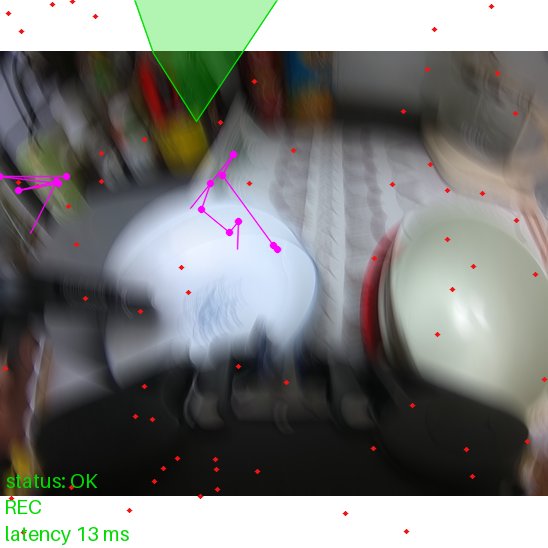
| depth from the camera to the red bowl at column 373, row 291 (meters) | 0.143 |
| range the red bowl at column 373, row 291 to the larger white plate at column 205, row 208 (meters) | 0.149 |
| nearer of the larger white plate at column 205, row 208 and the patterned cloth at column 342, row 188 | larger white plate |
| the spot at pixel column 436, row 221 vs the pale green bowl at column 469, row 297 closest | spot at pixel column 436, row 221 |
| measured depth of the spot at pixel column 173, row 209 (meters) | 0.203 |
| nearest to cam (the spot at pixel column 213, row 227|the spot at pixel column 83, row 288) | spot at pixel column 83, row 288 |
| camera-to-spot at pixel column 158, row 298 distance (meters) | 0.196 |
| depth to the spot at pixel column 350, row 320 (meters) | 0.218 |
